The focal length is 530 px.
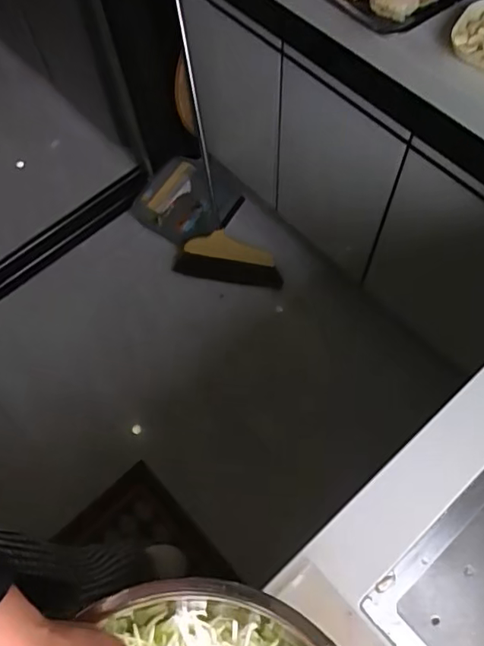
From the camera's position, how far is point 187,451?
1608mm

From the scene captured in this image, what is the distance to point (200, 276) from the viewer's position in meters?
1.593

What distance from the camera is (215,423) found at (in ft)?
5.311

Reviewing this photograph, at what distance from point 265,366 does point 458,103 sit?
95.4 centimetres

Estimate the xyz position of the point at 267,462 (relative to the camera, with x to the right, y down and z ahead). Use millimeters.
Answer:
(78, 423, 1573)

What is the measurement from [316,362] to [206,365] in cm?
34.4

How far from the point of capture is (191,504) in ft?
5.101

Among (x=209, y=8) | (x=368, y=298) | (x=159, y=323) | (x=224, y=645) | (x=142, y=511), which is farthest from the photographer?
(x=159, y=323)

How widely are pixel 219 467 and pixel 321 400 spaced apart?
369 millimetres

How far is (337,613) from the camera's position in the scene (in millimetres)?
480

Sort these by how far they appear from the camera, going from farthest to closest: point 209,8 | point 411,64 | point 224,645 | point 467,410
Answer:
point 209,8, point 411,64, point 467,410, point 224,645

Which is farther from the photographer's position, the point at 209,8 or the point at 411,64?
the point at 209,8

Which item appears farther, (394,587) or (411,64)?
(411,64)

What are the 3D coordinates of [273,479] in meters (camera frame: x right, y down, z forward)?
(0.093, 0.467, 1.549)

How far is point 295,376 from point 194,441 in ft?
1.218

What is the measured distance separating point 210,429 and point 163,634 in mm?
1177

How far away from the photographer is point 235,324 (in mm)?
1610

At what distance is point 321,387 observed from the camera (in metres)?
1.556

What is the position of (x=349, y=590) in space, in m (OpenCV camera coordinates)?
(0.102, 0.254, 0.488)

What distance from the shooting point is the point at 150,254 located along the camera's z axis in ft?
5.363

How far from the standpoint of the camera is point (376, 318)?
56.84 inches

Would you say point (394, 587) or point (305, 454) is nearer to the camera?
point (394, 587)

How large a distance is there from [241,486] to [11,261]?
1.056m
